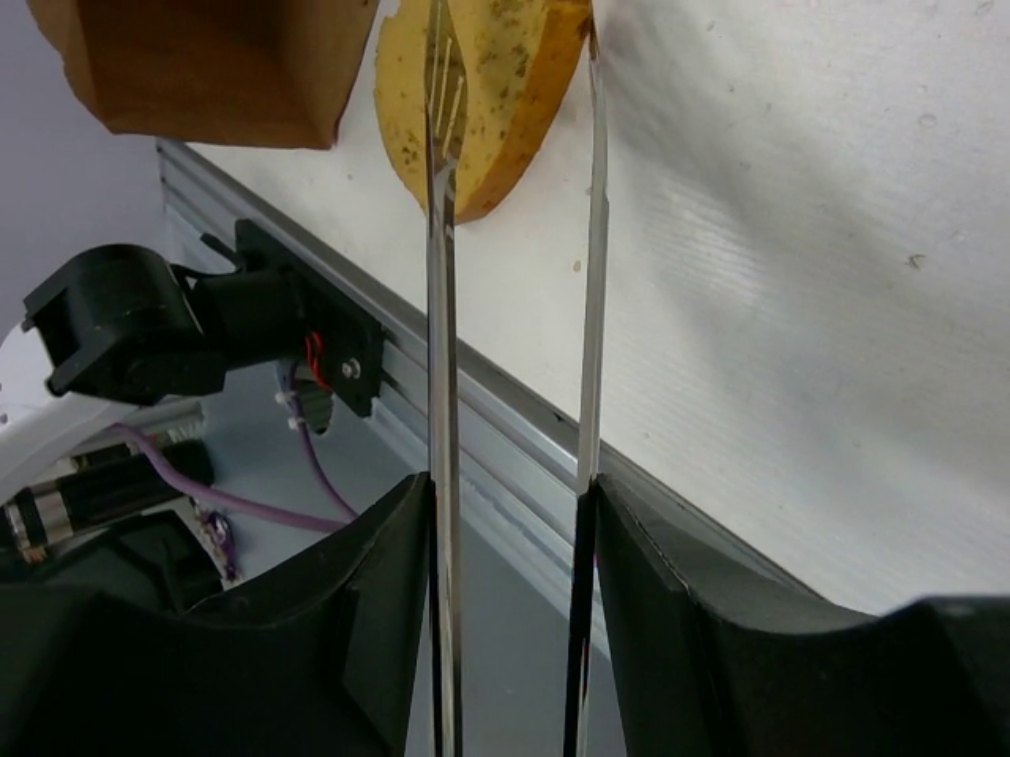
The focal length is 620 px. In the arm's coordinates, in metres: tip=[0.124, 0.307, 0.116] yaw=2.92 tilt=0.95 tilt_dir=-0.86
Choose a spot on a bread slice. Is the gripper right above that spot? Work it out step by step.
Bread slice: at (521, 46)
Going straight down, the gripper lands at: (737, 367)
Error right in the image ≈ -0.082 m
Error up in the image ≈ 0.104 m
Image right, in the arm's axes = (cos(yaw), sin(yaw)) = (cos(2.92), sin(2.92)) = (-0.976, 0.220)
Image up, in the arm's axes = (-sin(yaw), cos(yaw)) = (-0.220, -0.976)
Move = error right × image right + error up × image up = -0.082 × (-0.976, 0.220) + 0.104 × (-0.220, -0.976) = (0.057, -0.120) m
Target = tip + move = (0.124, 0.307) + (0.057, -0.120) = (0.181, 0.187) m
Length of the move = √(0.057² + (-0.120)²) = 0.133 m
Lined up (within 0.02 m)? 0.133 ≥ 0.02, so no
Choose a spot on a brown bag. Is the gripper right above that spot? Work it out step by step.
Brown bag: at (226, 71)
Going straight down, the gripper lands at: (737, 367)
Error right in the image ≈ -0.288 m
Error up in the image ≈ 0.110 m
Image right, in the arm's axes = (cos(yaw), sin(yaw)) = (cos(2.92), sin(2.92)) = (-0.976, 0.220)
Image up, in the arm's axes = (-sin(yaw), cos(yaw)) = (-0.220, -0.976)
Move = error right × image right + error up × image up = -0.288 × (-0.976, 0.220) + 0.110 × (-0.220, -0.976) = (0.257, -0.171) m
Target = tip + move = (0.124, 0.307) + (0.257, -0.171) = (0.381, 0.136) m
Length of the move = √(0.257² + (-0.171)²) = 0.309 m
Lined up (within 0.02 m)? 0.309 ≥ 0.02, so no
